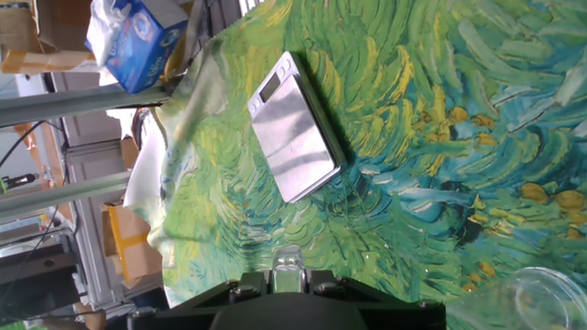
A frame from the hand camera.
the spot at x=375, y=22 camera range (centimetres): 33
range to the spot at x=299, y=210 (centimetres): 47
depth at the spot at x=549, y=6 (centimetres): 23
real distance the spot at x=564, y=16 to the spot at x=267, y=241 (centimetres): 40
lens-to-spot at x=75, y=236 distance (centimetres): 198
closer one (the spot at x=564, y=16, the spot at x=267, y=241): spot at x=564, y=16
